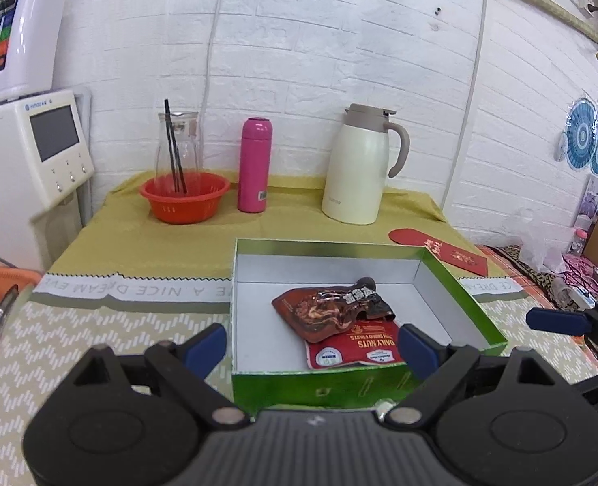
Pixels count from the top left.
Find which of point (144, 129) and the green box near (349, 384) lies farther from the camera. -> point (144, 129)
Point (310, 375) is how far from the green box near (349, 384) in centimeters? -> 4 cm
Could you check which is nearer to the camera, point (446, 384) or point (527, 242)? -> point (446, 384)
